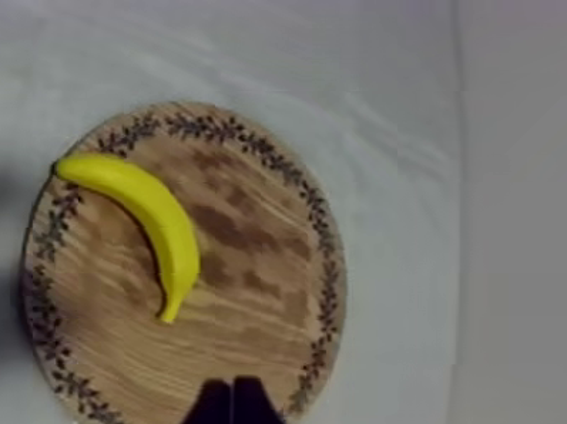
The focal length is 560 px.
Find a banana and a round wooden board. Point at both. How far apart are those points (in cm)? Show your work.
Banana: at (103, 174), depth ≈ 37.4 cm
Round wooden board: at (126, 364), depth ≈ 40.7 cm
Difference in the image plane ≈ 13.9 cm
Depth difference = 40.7 − 37.4 = 3.3 cm
Total distance = √(difference in the image plane² + depth difference²) = √(13.9² + 3.3²) = 14.3 cm
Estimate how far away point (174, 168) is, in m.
0.443
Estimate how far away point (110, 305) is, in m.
0.405
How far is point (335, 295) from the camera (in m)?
0.523
